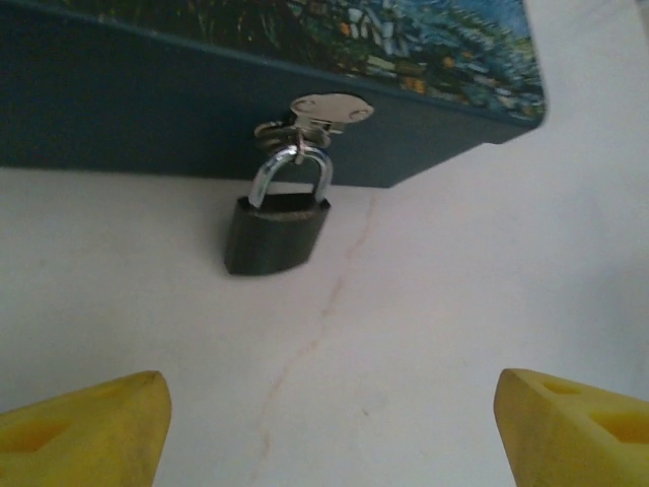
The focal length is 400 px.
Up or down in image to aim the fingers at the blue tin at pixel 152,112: up
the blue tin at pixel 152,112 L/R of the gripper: left
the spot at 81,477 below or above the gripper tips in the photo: below
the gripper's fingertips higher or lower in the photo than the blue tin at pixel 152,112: lower
